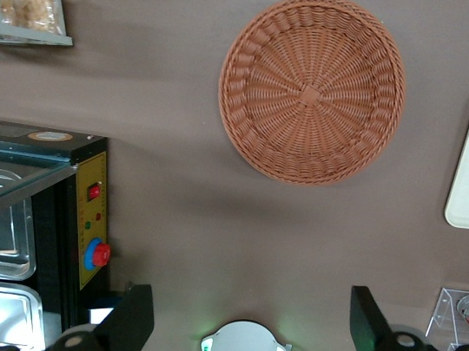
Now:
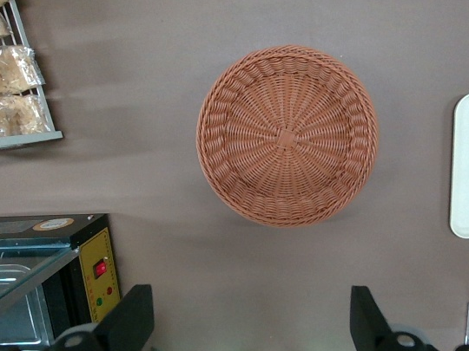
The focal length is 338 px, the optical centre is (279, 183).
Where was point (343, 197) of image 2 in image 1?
[354, 165]
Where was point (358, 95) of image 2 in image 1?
[393, 65]
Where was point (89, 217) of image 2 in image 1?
[88, 136]
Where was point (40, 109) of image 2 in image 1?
[54, 7]
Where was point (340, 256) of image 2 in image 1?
[334, 223]
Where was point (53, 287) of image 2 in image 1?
[44, 201]
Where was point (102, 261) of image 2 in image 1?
[96, 184]
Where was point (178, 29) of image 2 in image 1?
out of view
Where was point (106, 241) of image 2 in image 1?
[102, 165]
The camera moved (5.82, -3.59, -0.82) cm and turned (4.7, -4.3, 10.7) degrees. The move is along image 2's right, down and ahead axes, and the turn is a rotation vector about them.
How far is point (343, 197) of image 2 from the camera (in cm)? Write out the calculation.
Same point in image 1: (354, 165)
Lens distortion: small
Without the rotation = (354, 165) rotated by (-4.7, 4.3, -10.7) degrees = (379, 176)
Shift in x = 379 − 343 = 36 px
Pixels from centre = 379 − 279 = 100 px
Depth = (focal length × move right − pixels from centre × move ahead) / shift = (338 × 5.82 − 100 × (-0.82)) / 36 = (1967.16 − (-82)) / 36 = 2049.16 / 36 = 56.9 cm
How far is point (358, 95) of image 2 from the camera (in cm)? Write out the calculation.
Same point in image 1: (393, 65)
Lens distortion: small
Without the rotation = (393, 65) rotated by (-4.7, 4.3, -10.7) degrees = (397, 71)
Shift in x = 397 − 358 = 39 px
Pixels from centre = 397 − 279 = 118 px
Depth = (focal length × move right − pixels from centre × move ahead) / shift = (338 × 5.82 − 118 × (-0.82)) / 39 = (1967.16 − (-96.76)) / 39 = 2063.92 / 39 = 52.9 cm
